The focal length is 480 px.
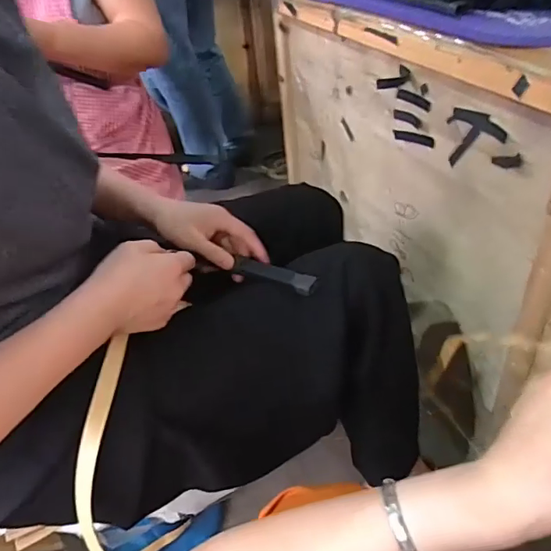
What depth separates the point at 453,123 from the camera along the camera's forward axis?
2.004 ft

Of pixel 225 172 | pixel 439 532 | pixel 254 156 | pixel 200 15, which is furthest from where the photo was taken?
pixel 254 156

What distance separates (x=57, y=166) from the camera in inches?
14.62

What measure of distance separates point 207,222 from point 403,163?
351 mm

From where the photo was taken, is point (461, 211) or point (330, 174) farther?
point (330, 174)

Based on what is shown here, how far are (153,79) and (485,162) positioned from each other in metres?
1.079

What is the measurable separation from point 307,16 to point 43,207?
0.655m

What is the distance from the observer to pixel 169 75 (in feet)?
4.502

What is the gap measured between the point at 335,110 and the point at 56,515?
0.749 m

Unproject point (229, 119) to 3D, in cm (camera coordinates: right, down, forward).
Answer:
(-15.7, -53.8, 166.2)

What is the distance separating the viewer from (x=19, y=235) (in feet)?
1.135

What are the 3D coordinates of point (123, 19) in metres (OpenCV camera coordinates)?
(-0.283, -0.477, 0.902)

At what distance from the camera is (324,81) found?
883 millimetres

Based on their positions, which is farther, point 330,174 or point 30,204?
point 330,174

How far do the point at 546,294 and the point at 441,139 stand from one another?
0.237 metres

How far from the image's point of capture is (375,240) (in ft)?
2.996

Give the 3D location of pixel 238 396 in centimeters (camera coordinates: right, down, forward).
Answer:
(-3.8, 12.5, 49.8)

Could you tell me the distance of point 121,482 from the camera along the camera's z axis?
0.432 m

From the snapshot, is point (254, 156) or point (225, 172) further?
point (254, 156)

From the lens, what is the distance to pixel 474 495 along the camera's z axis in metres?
0.243

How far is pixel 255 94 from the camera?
6.153 feet

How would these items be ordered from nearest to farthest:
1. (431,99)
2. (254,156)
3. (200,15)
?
(431,99) → (200,15) → (254,156)

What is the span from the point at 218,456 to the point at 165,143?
735 mm
